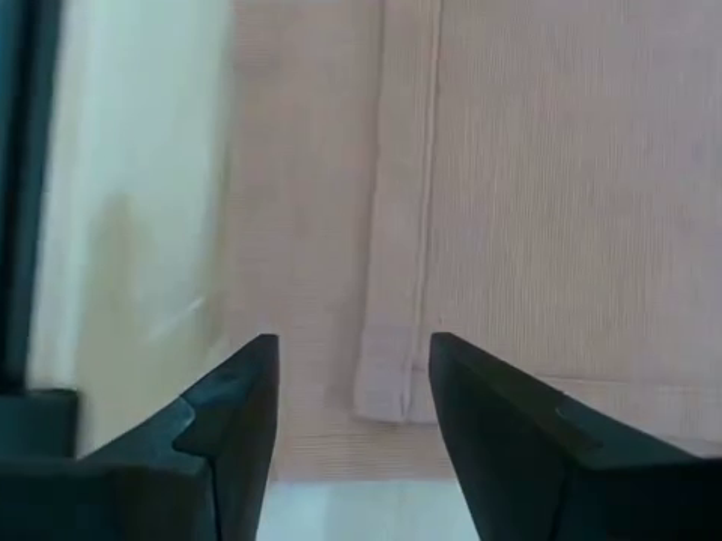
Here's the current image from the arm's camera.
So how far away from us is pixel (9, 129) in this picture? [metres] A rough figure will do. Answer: 0.14
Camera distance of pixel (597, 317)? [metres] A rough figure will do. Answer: 0.15
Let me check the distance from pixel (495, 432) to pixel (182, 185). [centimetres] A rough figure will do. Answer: 11
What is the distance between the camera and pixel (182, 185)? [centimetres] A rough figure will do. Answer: 14
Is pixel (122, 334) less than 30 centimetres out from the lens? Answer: yes
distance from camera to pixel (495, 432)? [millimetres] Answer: 79
